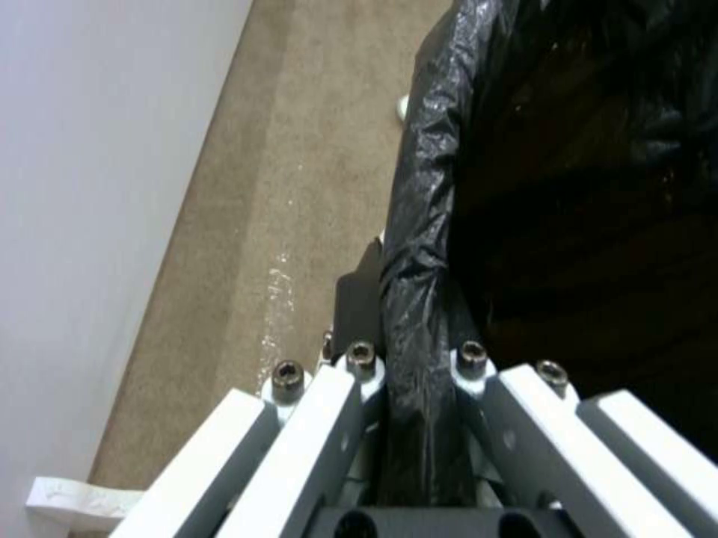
**Question:** Can you tell if point (x=294, y=25) is closer to the camera than point (x=122, y=340)? Return a boolean.
**Answer:** false

**Question:** What's the depth to the black bag near (x=426, y=225)? Tell me briefly.
**Answer:** 0.11 metres from the camera.

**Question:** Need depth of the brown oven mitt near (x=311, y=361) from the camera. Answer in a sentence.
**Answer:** The camera can't see the brown oven mitt from here.

